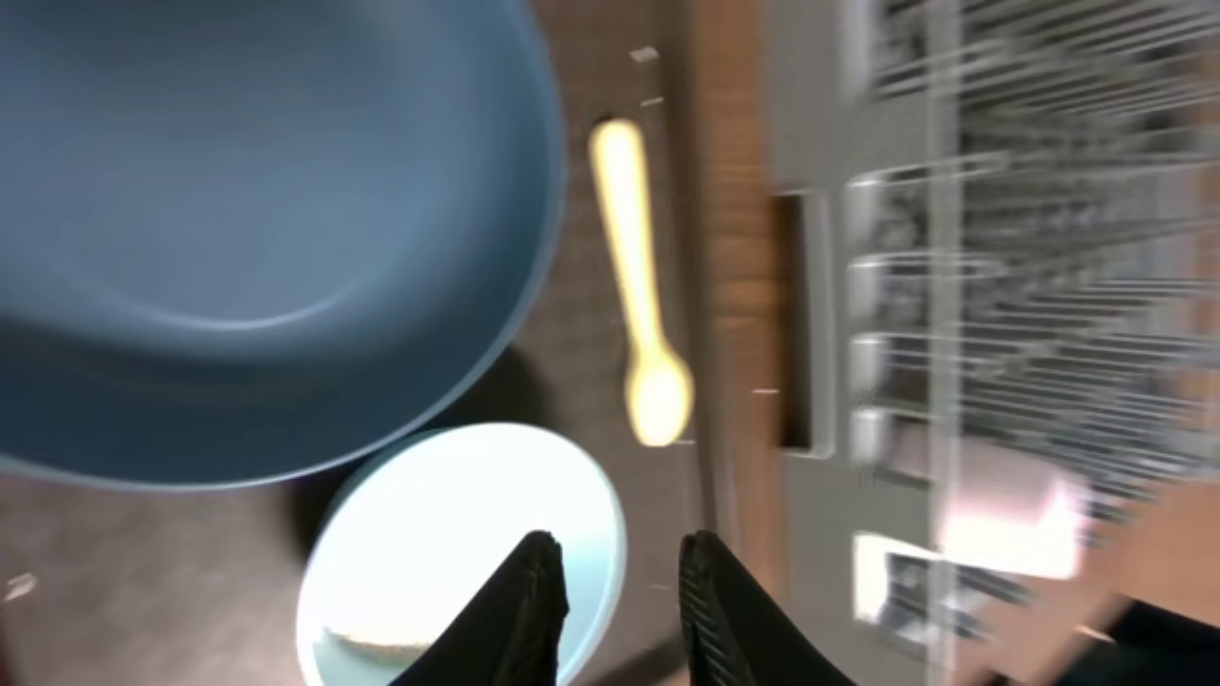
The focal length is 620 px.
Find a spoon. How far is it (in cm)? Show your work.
Position in the image: (658, 389)
Endpoints: (619, 118), (666, 444)
Size in pixels = √((666 - 619)² + (444 - 118)²) = 329 px
Physical size ≈ 16.2 cm
Depth = focal length × physical size / size in pixels = 620 × 16.2 / 329 = 30.5 cm
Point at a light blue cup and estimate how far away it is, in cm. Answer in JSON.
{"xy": [477, 484], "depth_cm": 25.9}
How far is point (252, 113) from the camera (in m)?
0.212
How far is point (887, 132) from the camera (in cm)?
29.2
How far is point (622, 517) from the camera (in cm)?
31.5
